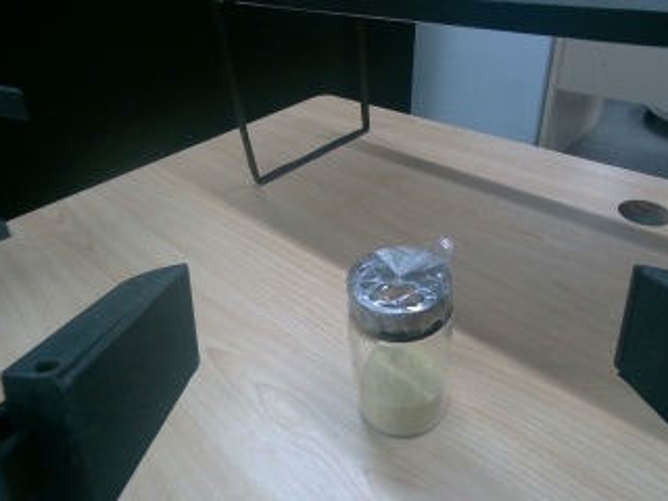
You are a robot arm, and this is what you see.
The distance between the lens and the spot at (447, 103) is 194 cm.
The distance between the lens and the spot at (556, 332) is 38 cm.
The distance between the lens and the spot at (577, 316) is 40 cm.
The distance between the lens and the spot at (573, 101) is 182 cm.
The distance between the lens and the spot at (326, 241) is 54 cm.
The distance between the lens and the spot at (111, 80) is 109 cm.
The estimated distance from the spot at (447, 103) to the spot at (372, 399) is 185 cm.
